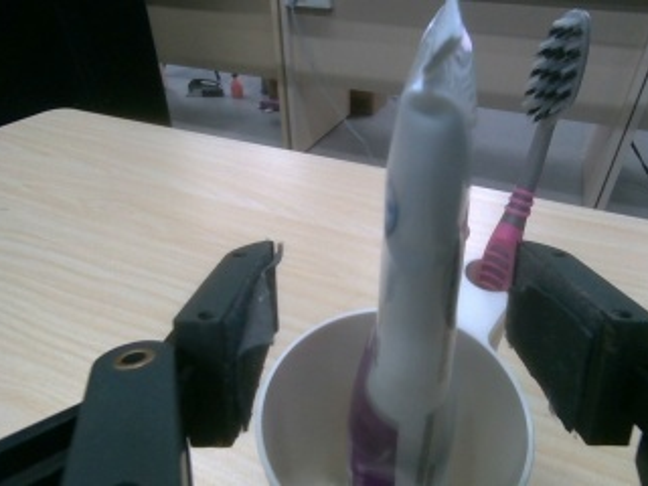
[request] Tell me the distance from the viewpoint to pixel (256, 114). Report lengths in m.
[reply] 2.280
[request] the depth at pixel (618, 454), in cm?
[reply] 20.3
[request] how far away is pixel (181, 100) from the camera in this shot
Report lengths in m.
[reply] 2.486
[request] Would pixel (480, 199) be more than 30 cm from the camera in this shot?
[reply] yes
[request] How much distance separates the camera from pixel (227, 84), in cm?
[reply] 260.1
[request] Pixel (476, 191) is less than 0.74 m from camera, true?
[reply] yes
